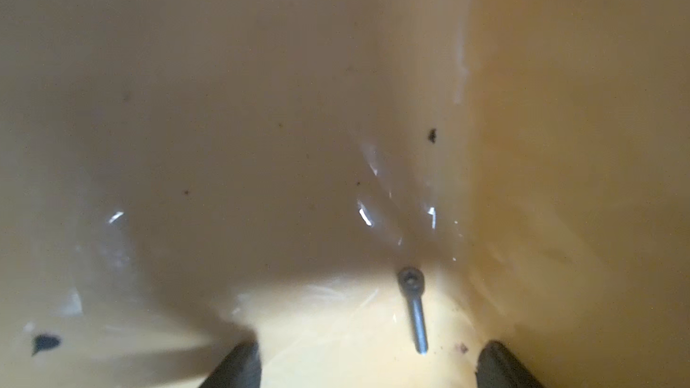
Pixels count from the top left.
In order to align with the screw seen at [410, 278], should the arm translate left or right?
right
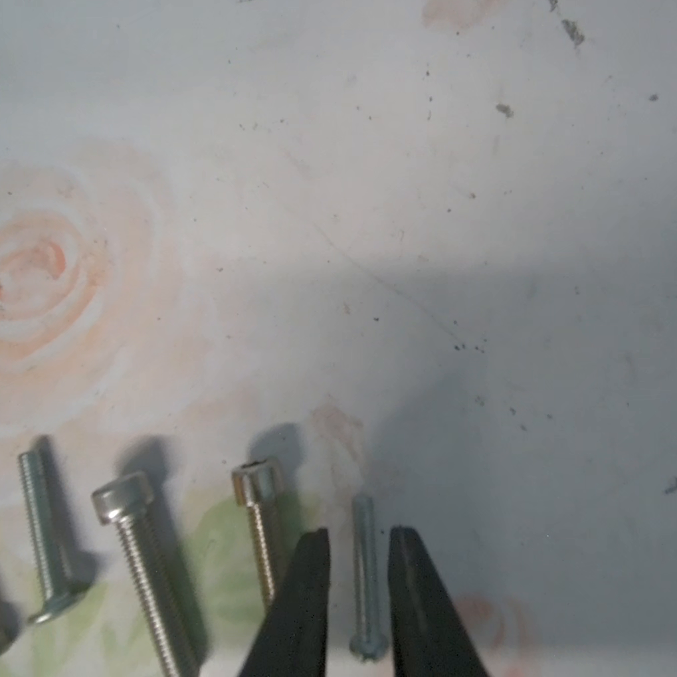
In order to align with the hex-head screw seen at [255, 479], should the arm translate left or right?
left
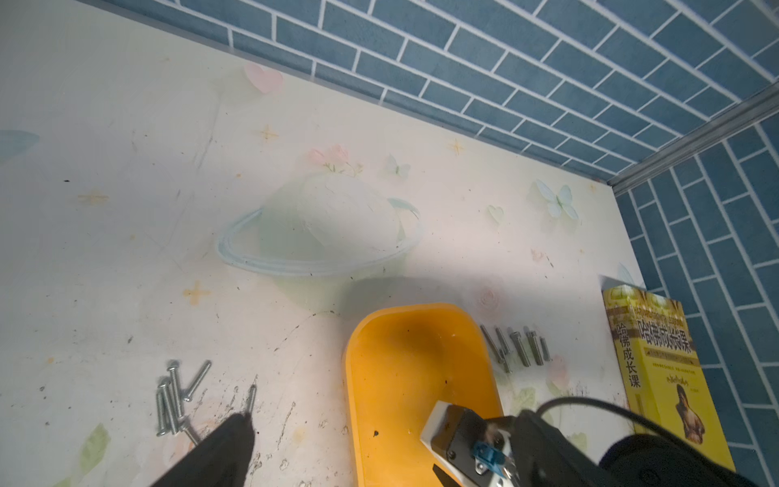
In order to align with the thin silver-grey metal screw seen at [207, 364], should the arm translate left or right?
left
